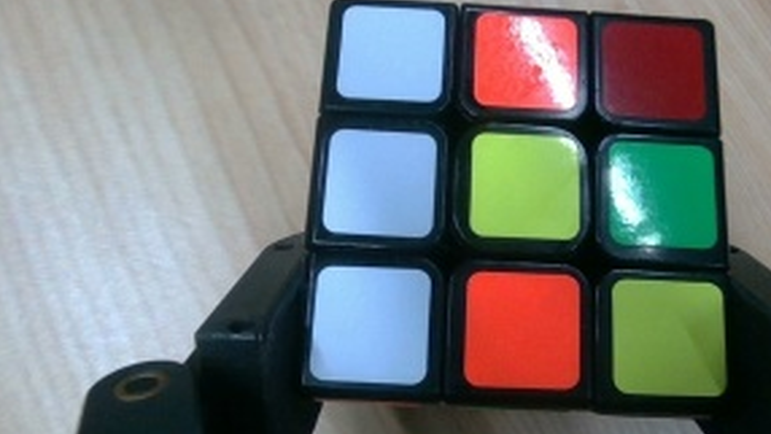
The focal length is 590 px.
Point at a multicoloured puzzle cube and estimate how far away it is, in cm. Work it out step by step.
Pixel: (516, 227)
Edges: (310, 196), (725, 216)
Apparent size = √((725 - 310)² + (216 - 196)²) = 415 px
Actual size ≈ 5.1 cm
Depth = focal length · actual size / apparent size = 590 · 5.1 / 415 = 7.3 cm
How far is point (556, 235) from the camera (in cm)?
7.0
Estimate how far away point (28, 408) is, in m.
0.129
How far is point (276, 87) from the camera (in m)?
0.152
